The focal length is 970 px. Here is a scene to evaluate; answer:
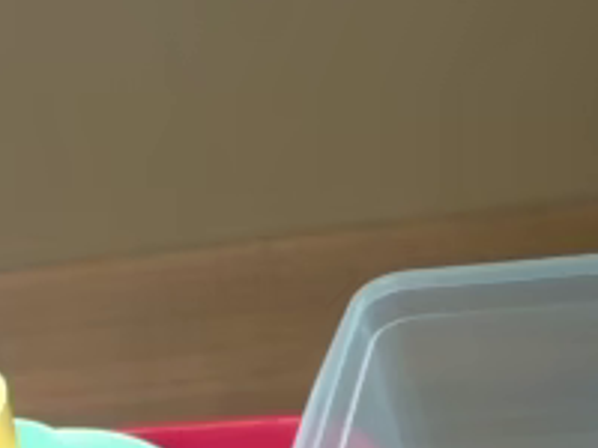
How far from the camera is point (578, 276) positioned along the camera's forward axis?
0.311 metres

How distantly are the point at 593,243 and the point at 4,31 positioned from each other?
0.375m

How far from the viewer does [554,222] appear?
0.586 meters

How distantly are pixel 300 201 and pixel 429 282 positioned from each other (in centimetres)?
30.6

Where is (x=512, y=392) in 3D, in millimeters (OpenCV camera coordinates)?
(77, 60, 339)

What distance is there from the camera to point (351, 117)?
59.9cm

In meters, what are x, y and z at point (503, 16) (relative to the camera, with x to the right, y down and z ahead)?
(0.121, -0.121, 0.560)

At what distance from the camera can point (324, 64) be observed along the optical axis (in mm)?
586

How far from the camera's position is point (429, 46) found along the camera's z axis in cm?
57.3

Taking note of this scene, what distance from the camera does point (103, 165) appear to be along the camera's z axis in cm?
63.6

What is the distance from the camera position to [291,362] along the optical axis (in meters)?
0.498

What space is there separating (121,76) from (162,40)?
3.6 cm

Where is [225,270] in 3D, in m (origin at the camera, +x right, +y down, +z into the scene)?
(-0.043, 0.029, 0.611)

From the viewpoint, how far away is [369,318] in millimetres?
321

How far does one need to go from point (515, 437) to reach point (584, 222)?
0.259 m

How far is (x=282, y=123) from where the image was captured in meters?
0.607

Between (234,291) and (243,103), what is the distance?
0.382 ft

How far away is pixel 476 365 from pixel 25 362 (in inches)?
11.92
